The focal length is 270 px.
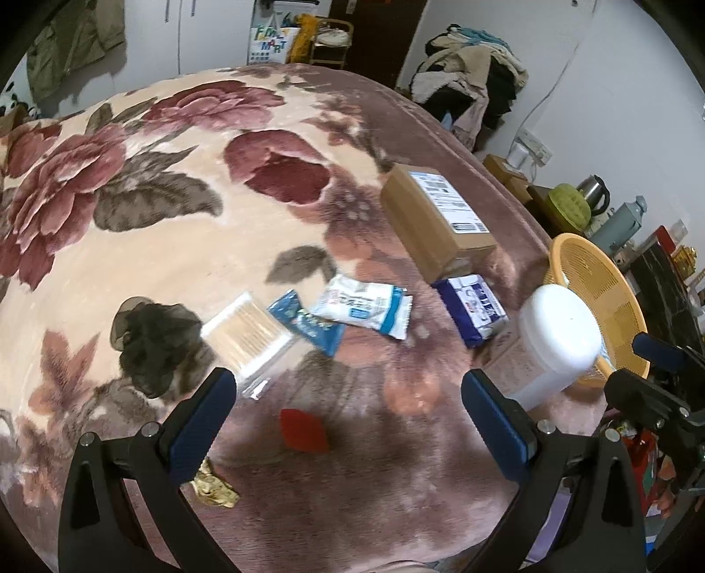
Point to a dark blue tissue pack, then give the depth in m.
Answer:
(473, 307), 0.325 m

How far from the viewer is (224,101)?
20.63 inches

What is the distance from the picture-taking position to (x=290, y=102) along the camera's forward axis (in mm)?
548

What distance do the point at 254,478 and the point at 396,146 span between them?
60.4 centimetres

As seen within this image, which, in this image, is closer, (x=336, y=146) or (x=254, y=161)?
(x=254, y=161)

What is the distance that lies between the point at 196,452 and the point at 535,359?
9.86 inches

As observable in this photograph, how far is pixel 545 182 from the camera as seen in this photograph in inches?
48.18

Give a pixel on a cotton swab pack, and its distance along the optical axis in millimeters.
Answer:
[244,332], 248 millimeters

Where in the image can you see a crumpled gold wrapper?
(213, 485)

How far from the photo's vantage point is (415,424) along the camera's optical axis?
251 mm

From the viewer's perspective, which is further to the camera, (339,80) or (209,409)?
(339,80)

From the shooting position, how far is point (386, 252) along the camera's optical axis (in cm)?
36.2

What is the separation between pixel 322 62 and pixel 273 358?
5.734 ft

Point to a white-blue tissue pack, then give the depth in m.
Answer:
(365, 304), 0.272 m

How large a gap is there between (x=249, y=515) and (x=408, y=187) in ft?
1.42

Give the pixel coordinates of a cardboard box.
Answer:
(436,220)

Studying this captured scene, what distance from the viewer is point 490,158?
130.4 centimetres

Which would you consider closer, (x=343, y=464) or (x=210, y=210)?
(x=343, y=464)

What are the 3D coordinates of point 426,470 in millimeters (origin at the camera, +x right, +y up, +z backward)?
(75, -177, -225)

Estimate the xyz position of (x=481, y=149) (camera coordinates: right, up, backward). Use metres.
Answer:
(0.902, 1.009, -1.542)

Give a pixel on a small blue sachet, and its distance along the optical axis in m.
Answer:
(309,322), 0.266 m

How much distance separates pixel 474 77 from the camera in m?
1.03

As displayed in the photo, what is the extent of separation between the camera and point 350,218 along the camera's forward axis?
37.7cm
